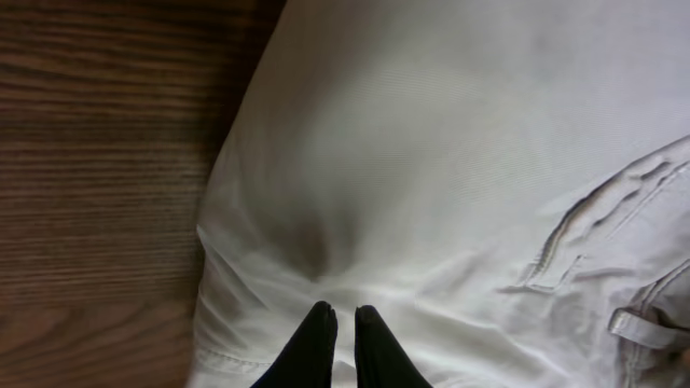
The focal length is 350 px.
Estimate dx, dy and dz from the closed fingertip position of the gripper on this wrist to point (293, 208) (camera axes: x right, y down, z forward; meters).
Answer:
(-0.018, -0.029, 0.030)

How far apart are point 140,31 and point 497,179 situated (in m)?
0.138

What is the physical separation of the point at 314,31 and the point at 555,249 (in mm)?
158

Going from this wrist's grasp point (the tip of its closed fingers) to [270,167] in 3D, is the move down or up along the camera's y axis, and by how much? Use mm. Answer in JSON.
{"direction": "up", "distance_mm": 43}

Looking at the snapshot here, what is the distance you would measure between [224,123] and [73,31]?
0.048 m

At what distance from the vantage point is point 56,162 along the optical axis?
0.121 meters

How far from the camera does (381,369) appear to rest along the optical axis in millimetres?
61

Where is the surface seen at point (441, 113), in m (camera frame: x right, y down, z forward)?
(0.034, -0.029, 0.124)

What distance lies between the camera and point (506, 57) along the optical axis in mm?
121

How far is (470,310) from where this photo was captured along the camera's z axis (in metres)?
0.186

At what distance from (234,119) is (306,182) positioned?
35mm

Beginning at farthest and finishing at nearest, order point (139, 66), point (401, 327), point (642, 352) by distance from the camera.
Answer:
1. point (642, 352)
2. point (401, 327)
3. point (139, 66)

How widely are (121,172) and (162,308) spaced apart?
0.254 ft

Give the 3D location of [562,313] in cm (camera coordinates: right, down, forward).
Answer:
(12.7, 6.9, 20.4)

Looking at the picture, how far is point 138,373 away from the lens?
196mm

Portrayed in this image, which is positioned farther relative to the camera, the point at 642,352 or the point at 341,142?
the point at 642,352

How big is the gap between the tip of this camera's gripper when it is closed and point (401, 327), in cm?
9.3

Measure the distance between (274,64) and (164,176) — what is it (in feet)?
0.200

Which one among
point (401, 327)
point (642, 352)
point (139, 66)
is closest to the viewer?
point (139, 66)

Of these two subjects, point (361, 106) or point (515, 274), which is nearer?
point (361, 106)

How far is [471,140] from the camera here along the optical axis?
0.133m

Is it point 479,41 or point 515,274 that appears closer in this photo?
point 479,41

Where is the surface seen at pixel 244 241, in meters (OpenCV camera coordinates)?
(-0.038, 0.018, 0.131)

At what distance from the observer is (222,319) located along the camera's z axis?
5.92 inches

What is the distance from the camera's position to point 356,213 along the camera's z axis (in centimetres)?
13.0

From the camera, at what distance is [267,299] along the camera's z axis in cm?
14.0

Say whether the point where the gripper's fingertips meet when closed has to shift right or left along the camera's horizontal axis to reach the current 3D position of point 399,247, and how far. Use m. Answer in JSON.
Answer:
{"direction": "right", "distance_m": 0.022}
